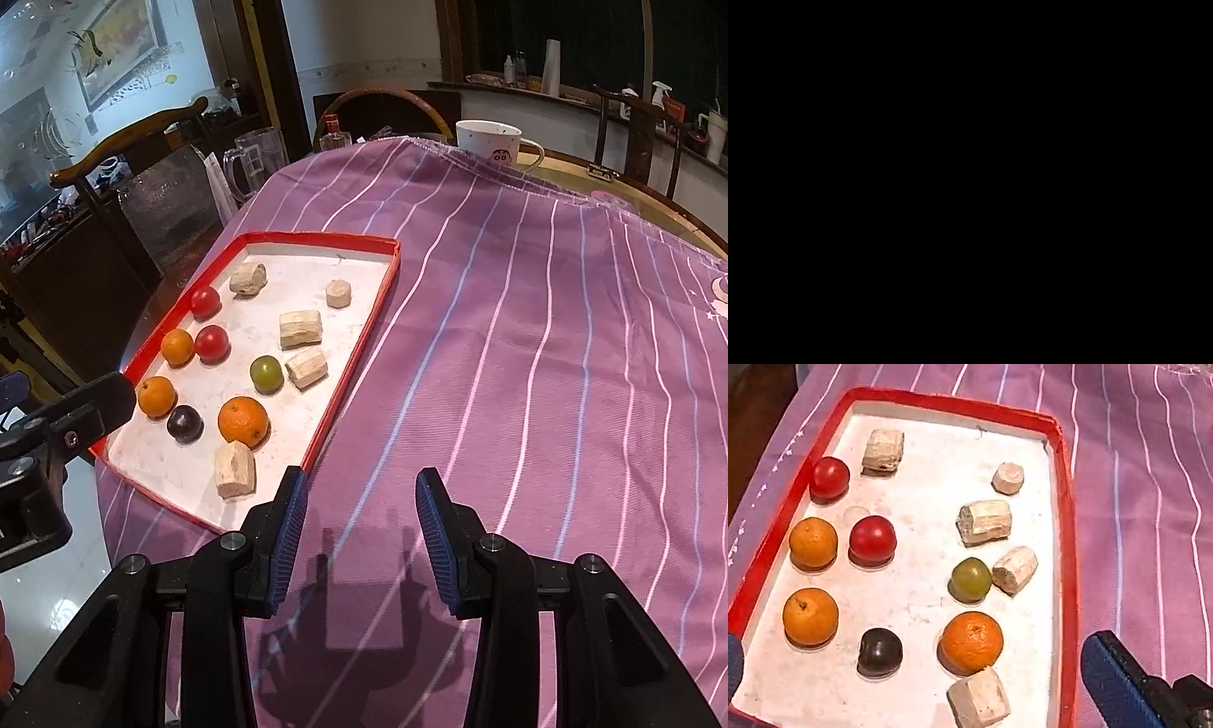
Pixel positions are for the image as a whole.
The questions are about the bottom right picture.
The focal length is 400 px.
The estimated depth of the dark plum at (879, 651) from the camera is 8.5 in.
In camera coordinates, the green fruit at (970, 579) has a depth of 9.8 in.
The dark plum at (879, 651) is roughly 1.0 in across.
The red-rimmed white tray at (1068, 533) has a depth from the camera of 10.6 in.
